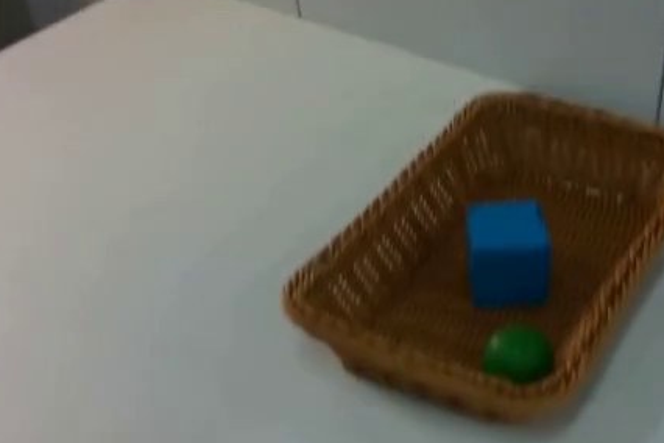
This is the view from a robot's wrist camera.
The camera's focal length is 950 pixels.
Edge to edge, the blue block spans 2.0 inches.
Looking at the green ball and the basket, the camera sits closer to the green ball.
